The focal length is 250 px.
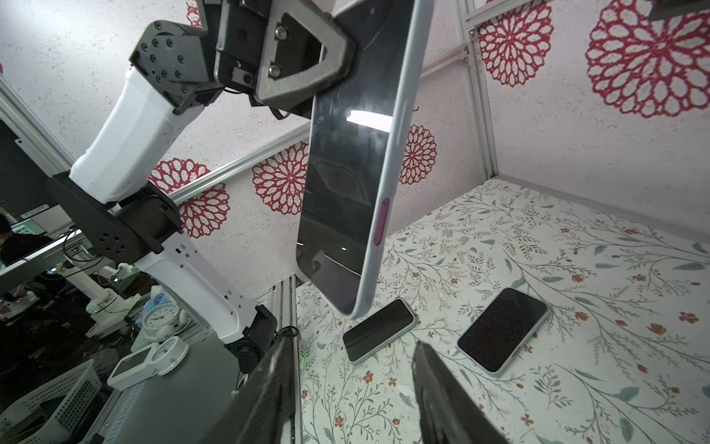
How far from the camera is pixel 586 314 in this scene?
380 millimetres

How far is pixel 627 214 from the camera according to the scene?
0.49 m

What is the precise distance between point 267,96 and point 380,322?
1.503ft

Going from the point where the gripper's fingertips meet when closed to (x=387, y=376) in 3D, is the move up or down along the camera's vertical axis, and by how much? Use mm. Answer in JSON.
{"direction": "down", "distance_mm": 209}

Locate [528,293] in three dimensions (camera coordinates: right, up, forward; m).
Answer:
(0.314, -0.130, 0.442)

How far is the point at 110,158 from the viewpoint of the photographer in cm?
29.2

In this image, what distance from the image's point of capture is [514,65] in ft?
2.01

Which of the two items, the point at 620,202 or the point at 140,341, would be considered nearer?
the point at 620,202

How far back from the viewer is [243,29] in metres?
0.16

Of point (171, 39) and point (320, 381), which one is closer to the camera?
point (171, 39)

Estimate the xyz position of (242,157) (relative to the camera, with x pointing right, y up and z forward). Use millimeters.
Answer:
(-287, 143, 642)

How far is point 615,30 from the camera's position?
419mm

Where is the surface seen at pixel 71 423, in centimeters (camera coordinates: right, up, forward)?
(-95.0, -65.4, 83.4)

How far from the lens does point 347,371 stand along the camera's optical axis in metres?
0.46

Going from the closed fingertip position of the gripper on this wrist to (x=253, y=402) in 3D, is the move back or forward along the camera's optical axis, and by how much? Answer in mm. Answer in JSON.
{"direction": "back", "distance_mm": 29}

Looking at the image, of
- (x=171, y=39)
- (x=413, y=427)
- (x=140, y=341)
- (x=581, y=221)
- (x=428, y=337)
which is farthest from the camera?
(x=140, y=341)

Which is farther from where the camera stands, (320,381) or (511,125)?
(511,125)

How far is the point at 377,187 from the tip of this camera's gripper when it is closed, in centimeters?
6.5

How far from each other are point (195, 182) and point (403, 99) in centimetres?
67.9

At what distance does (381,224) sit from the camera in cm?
11.2

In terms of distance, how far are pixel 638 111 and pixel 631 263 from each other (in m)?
0.25

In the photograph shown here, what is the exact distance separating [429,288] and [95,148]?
57.9cm

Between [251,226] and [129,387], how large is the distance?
530mm

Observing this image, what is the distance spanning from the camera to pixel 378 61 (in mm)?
112

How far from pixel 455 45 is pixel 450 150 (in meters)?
0.27

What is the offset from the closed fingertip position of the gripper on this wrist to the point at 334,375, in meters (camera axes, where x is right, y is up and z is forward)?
(-0.035, -0.233, 0.376)

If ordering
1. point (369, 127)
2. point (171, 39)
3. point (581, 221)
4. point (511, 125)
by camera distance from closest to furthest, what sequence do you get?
point (369, 127) < point (171, 39) < point (581, 221) < point (511, 125)
